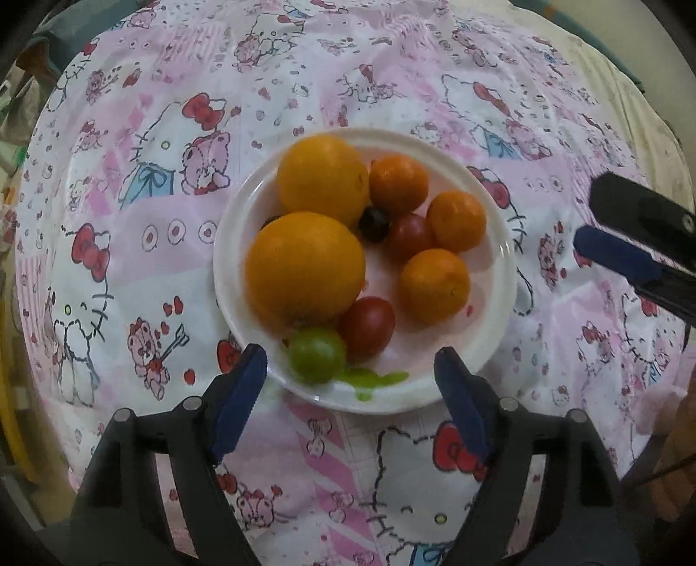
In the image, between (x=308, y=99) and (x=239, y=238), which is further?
(x=308, y=99)

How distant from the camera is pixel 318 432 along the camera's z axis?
14.2 centimetres

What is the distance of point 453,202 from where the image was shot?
6.30 inches

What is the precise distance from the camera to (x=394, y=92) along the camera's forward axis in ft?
0.73

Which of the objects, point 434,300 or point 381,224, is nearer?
point 434,300

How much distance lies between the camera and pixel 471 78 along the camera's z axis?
246 millimetres

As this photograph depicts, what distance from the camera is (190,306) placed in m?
0.14

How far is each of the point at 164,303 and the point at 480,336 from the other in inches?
7.92

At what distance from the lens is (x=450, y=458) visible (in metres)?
0.14

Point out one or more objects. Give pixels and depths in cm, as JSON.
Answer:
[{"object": "bench", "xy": [130, 261], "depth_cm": 13.9}, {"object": "white plate", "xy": [500, 278], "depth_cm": 16.3}, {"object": "green tomato", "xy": [317, 355], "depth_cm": 12.2}, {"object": "dark berry", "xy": [374, 224], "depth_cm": 17.1}]

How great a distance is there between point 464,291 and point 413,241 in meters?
0.04

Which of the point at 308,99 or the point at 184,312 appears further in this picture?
the point at 308,99

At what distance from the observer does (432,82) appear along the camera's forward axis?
0.785 feet

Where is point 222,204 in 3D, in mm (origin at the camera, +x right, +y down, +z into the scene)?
(-89, -53, 167)

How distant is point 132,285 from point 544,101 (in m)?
0.49

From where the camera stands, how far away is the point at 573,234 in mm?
204

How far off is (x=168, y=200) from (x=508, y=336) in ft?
0.87

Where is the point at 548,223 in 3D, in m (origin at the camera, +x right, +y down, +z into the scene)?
(0.184, -0.052, 0.194)
